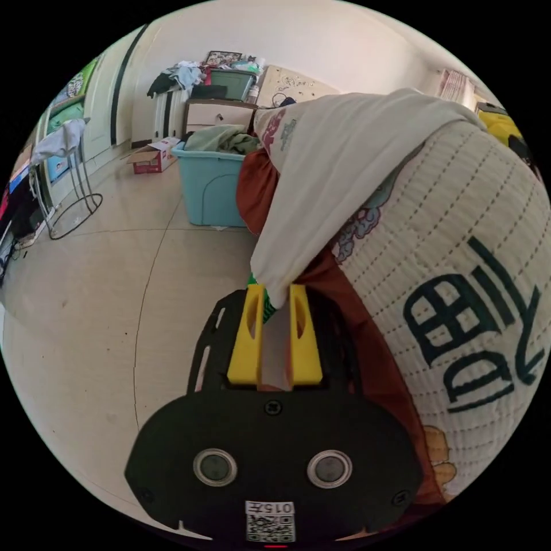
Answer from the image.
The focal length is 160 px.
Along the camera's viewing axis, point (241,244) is 23.6 inches out.
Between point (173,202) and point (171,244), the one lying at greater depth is point (173,202).
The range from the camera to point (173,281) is 16.9 inches.
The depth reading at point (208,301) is 16.9 inches.
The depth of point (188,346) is 13.5 inches.
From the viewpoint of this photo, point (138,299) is 14.1 inches away.
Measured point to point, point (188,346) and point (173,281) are 8.1 inches apart.
